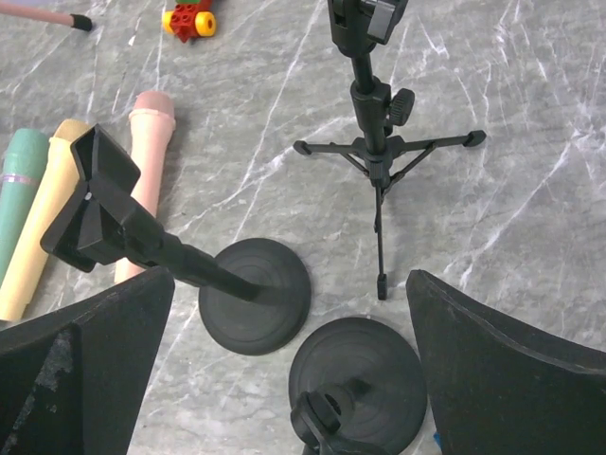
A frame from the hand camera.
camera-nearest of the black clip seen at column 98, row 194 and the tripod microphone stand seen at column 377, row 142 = black clip
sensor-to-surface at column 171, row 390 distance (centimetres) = 38.9
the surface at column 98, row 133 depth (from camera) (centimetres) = 21.0
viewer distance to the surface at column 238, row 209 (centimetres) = 43.0
